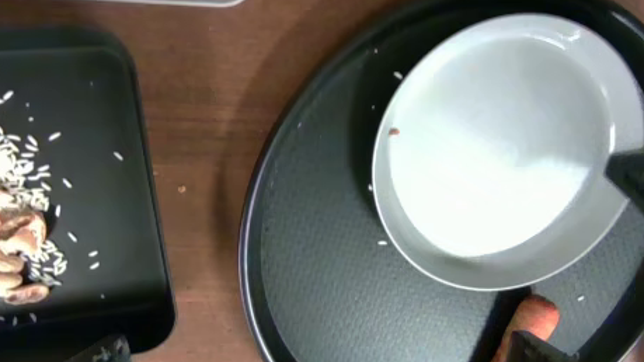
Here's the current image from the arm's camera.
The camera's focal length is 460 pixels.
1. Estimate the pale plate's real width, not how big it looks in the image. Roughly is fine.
about 8 inches
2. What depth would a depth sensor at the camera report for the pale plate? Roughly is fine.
about 13 inches
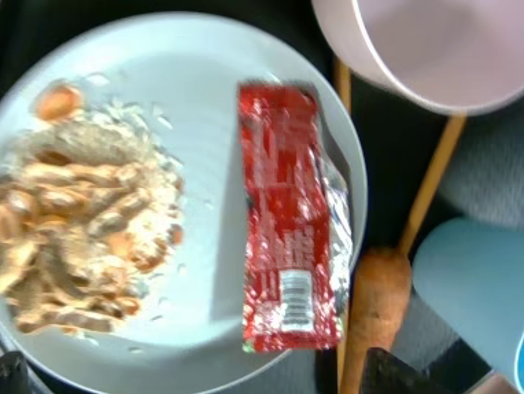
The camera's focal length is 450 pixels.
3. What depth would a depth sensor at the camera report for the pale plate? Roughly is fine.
about 8 inches
